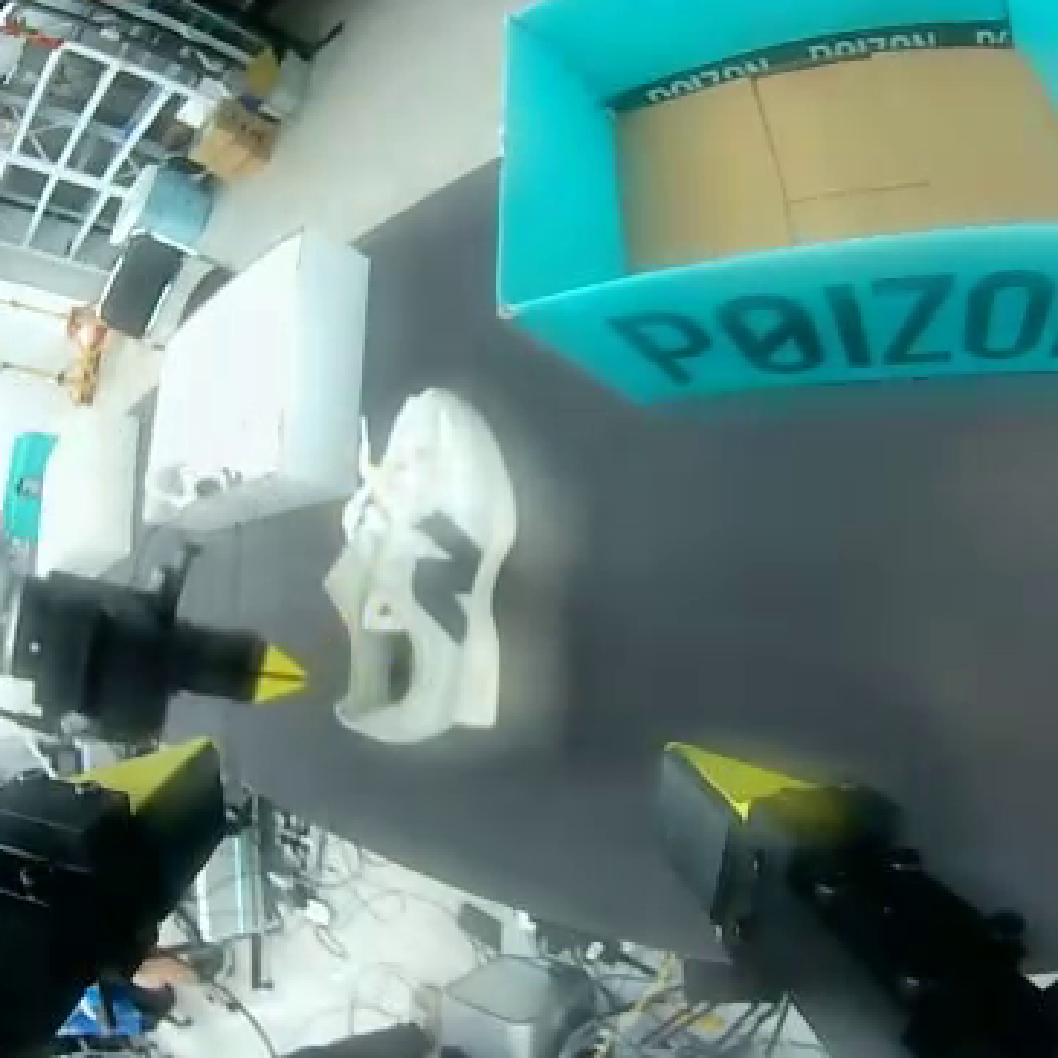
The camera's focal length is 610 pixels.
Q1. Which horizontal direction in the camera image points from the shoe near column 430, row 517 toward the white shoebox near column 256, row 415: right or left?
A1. Left

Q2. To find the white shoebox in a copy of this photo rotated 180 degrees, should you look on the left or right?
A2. Right

